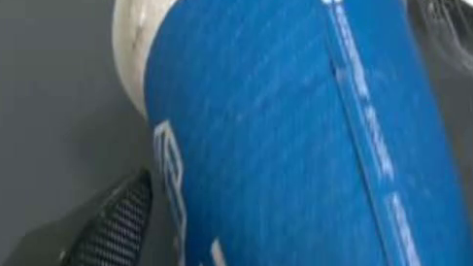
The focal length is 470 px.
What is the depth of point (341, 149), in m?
0.090
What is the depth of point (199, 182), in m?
0.099
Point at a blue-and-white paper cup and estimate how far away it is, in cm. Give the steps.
Position in the image: (271, 67)
Edges: (170, 203), (444, 133)
Span in the image = sqrt((444 - 170)^2 + (203 - 133)^2) = 283 px
True span: about 6.2 cm
Distance = focal length * true span / span in the image = 470 * 6.2 / 283 = 10.3 cm
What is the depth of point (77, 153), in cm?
17.7
